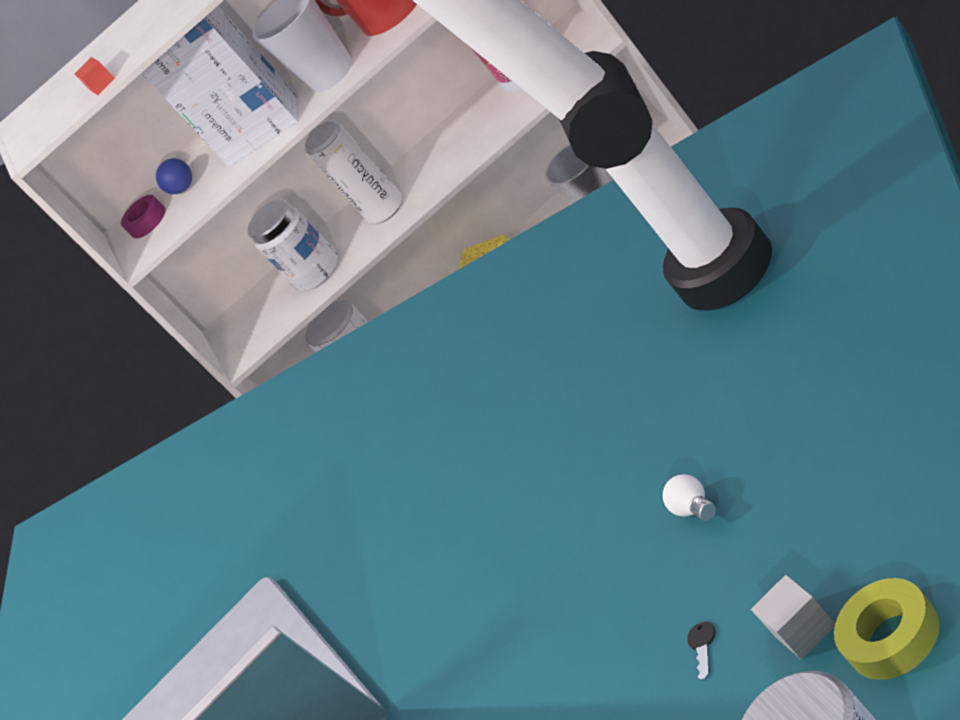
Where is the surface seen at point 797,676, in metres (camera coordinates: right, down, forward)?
(0.178, 0.178, 1.221)

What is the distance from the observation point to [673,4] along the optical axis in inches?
131.76

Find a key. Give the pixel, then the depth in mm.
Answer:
(701, 645), 1439 mm

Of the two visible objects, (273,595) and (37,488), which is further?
(37,488)

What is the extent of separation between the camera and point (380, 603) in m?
1.678

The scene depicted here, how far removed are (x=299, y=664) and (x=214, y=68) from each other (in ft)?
3.837

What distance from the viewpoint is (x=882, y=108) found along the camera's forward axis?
1711 mm

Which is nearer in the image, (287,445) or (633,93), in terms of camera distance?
(633,93)

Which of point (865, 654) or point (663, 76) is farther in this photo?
point (663, 76)

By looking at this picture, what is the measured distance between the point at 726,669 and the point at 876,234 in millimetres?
379

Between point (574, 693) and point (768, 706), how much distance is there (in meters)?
0.285

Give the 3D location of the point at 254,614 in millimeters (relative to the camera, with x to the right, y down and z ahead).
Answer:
(-181, 204, 1746)

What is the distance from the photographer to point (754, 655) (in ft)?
4.623

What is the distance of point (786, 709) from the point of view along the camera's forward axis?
121.0 cm

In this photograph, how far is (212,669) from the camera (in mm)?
1731

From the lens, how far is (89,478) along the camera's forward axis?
3.461 meters

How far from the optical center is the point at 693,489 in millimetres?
1514

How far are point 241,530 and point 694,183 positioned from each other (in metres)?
0.512
